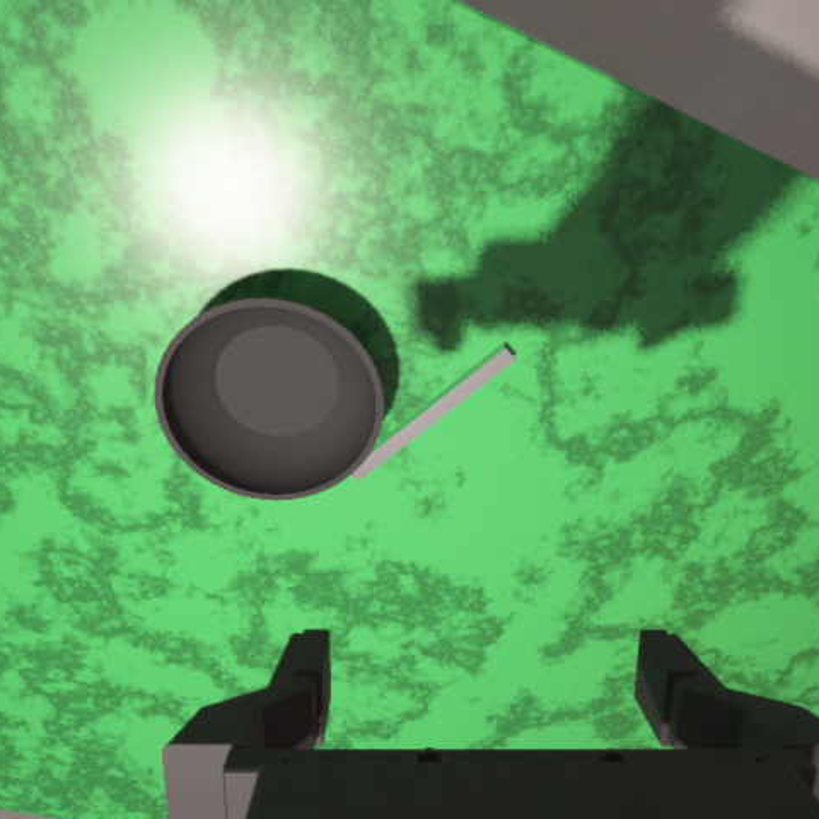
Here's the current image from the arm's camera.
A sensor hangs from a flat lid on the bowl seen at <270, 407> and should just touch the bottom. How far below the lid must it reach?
1.1 in
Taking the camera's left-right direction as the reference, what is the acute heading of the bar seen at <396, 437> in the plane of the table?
41 degrees
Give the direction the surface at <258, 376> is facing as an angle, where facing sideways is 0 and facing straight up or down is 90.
90 degrees
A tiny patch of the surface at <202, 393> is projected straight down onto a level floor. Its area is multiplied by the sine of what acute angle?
51 degrees
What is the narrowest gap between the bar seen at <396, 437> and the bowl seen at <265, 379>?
0.8 in
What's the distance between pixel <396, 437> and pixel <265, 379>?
3.1 in
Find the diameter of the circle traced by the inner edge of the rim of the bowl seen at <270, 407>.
4.1 in
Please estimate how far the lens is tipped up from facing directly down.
28 degrees
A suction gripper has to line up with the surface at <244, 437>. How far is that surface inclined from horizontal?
36 degrees
